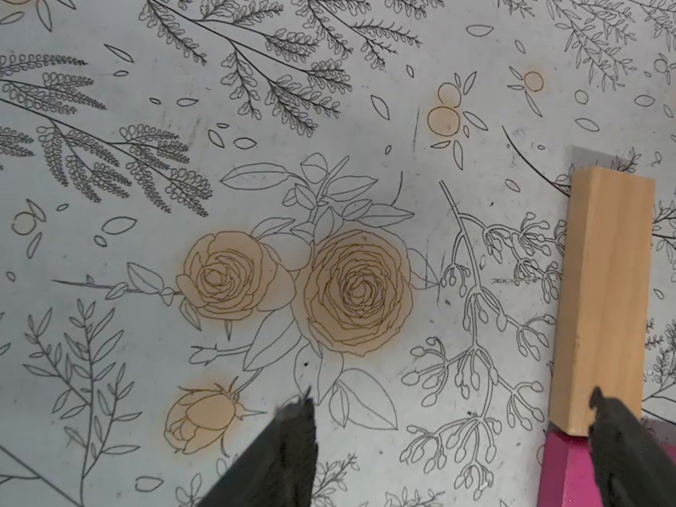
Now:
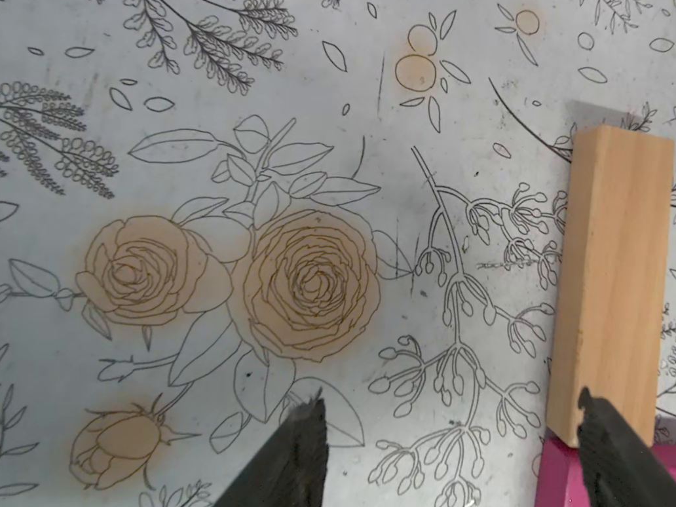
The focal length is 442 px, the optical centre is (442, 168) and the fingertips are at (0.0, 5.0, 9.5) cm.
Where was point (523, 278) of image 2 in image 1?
[529, 292]
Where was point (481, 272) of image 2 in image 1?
[495, 286]
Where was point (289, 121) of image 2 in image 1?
[343, 158]
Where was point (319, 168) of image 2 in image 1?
[366, 196]
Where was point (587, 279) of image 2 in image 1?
[583, 294]
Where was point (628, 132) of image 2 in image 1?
[616, 172]
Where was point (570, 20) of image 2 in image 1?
[569, 80]
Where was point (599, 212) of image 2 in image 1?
[592, 238]
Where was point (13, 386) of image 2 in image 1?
[125, 365]
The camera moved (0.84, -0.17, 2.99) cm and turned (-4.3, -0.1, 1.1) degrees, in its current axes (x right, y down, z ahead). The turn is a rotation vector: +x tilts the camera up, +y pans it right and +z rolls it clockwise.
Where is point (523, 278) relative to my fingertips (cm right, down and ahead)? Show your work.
Match in image 1: (529, 292)
Lens distortion: small, but non-square pixels can throw off triangulation
Depth ~ 13.9 cm
Right of the camera ~ 2.5 cm
Down from the camera ~ 3.2 cm
Offset = (right, down, depth) - fingertips = (2.5, 3.2, 13.9) - (0.0, 5.0, 9.5) = (2.5, -1.8, 4.4) cm
Is that point where the fingertips would close? no
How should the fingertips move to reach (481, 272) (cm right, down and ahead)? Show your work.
Match in image 1: (495, 286)
Lens distortion: small
With the camera's turn undone = (495, 286) rotated by (4.3, 0.1, -1.1) degrees = (497, 250)
Shift in y = 250 - 272 = -22 px
Pixels from centre = 250 - 168 = 82 px
Depth = (focal length * move down - pixels from centre * move ahead) / shift = (442 * (-0.17) - 82 * 2.99) / (-22) = (-75.14 - 245.18) / (-22) = -320.32 / (-22) = 14.6 cm
Right of the camera ~ 1.3 cm
Down from the camera ~ 3.2 cm
Offset = (right, down, depth) - fingertips = (1.3, 3.2, 14.6) - (0.0, 5.0, 9.5) = (1.3, -1.8, 5.1) cm
Is that point where the fingertips would close? no
